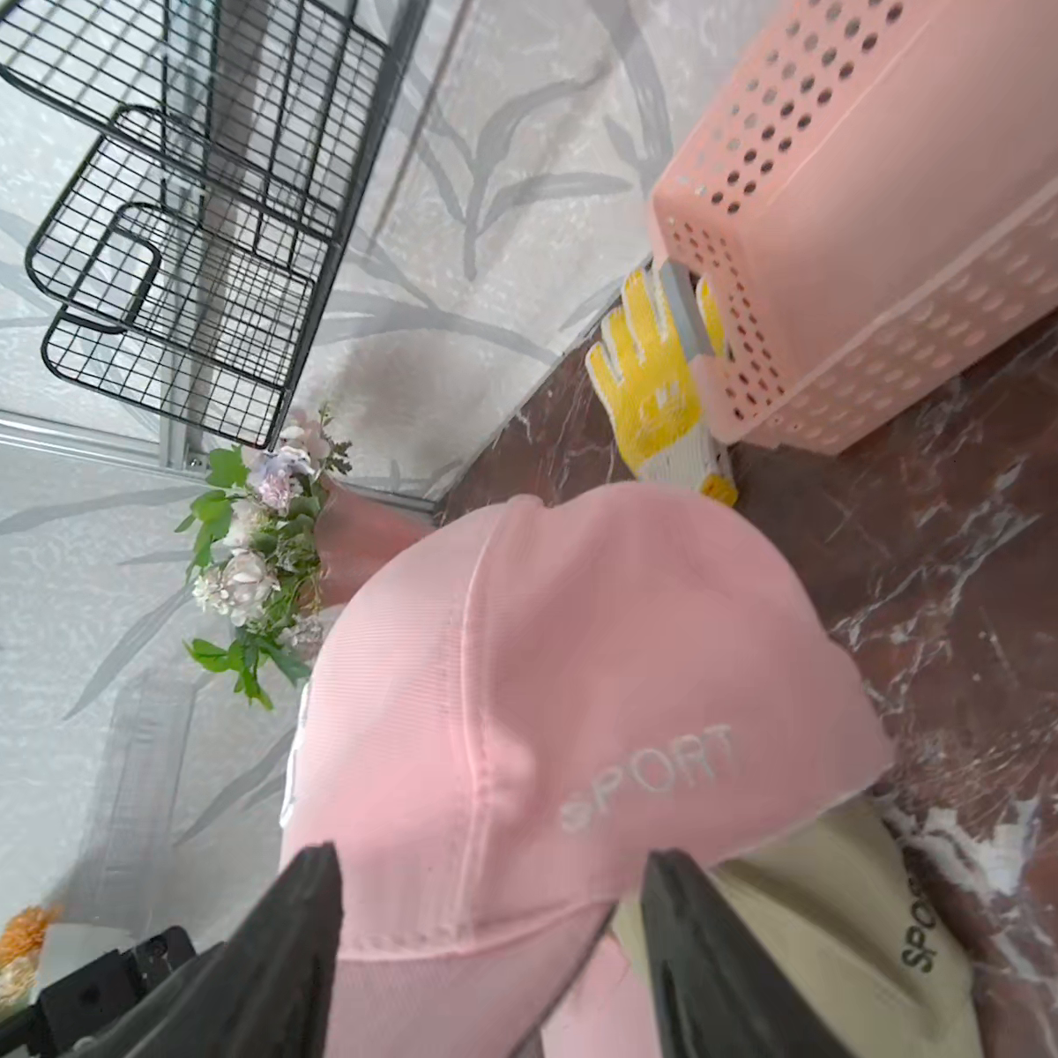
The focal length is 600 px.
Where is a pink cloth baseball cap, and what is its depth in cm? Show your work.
Position in the image: (608, 607)
Endpoints: (379, 572), (621, 894)
Size in the image = √((621 - 379)² + (894 - 572)²) = 403 px
Physical size ≈ 9.7 cm
Distance from the camera = focal length · physical size / size in the image = 600 · 9.7 / 403 = 14.4 cm
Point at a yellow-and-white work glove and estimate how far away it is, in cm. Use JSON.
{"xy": [638, 365], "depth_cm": 51.2}
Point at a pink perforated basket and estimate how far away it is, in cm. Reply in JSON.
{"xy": [932, 160], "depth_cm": 32.4}
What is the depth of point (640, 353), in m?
0.513
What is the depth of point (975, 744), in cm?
27.0
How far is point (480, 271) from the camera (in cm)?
60.2
